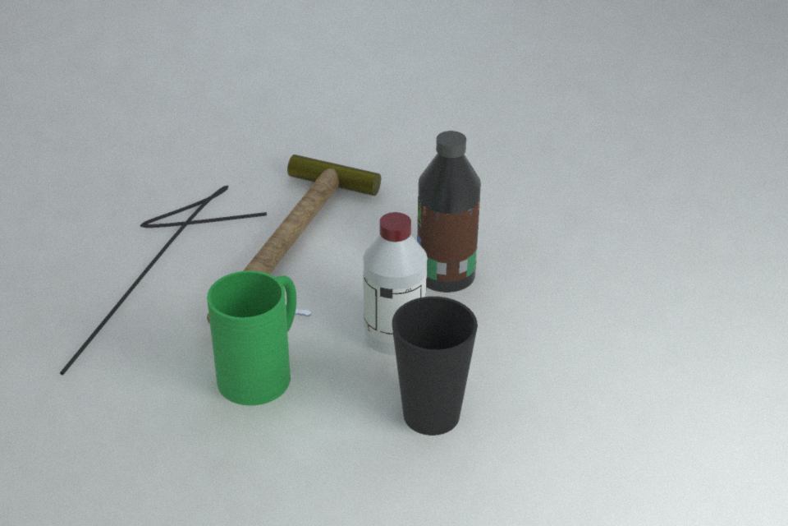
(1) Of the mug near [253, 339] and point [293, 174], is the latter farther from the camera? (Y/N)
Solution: Y
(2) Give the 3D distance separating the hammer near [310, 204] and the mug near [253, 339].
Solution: 31 centimeters
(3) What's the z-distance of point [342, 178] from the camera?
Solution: 140 centimeters
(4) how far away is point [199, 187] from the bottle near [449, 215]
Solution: 36 centimeters
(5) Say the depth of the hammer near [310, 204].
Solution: 135 centimeters
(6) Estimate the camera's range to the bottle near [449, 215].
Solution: 120 centimeters
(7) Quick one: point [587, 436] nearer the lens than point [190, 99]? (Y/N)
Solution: Y
